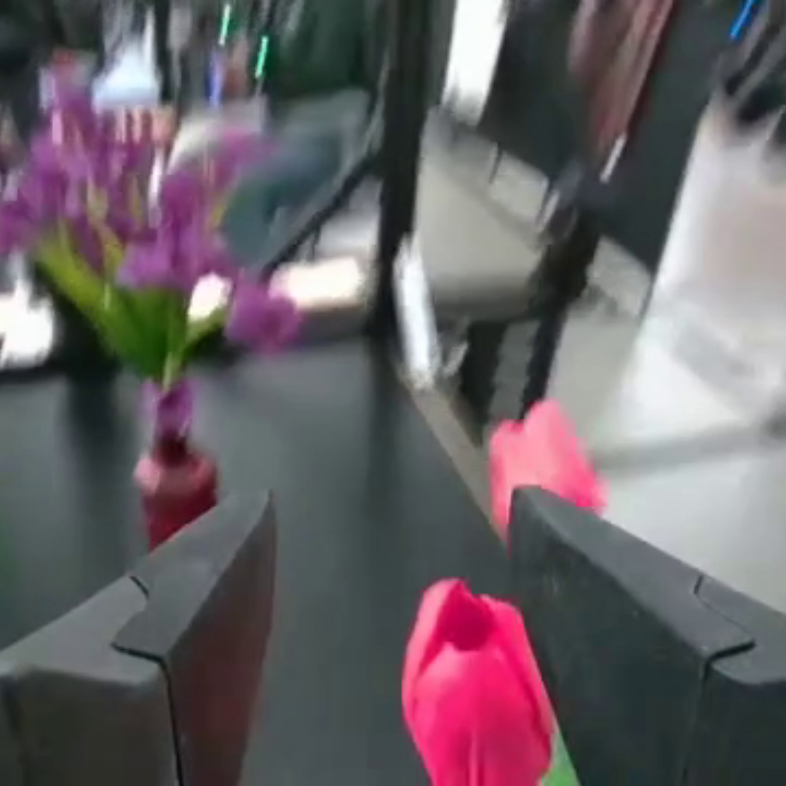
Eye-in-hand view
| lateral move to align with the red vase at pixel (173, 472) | Left 13 centimetres |
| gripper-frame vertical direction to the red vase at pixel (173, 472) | Down |
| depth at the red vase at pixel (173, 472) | 51 centimetres |
